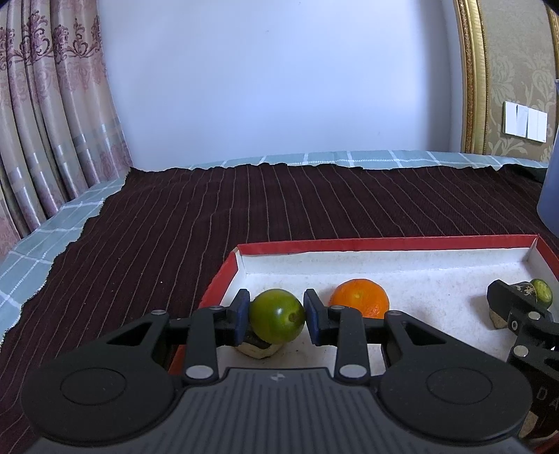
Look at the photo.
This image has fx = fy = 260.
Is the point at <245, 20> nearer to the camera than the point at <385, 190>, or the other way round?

The point at <385, 190>, by the look of it.

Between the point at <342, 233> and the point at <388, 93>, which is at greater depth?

The point at <388, 93>.

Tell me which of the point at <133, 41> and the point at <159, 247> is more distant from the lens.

My answer is the point at <133, 41>.

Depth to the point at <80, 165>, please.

Looks like 72.8cm.

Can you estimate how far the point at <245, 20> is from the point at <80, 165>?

That's roughly 74.5cm.

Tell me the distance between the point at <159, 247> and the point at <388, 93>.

~69.1cm

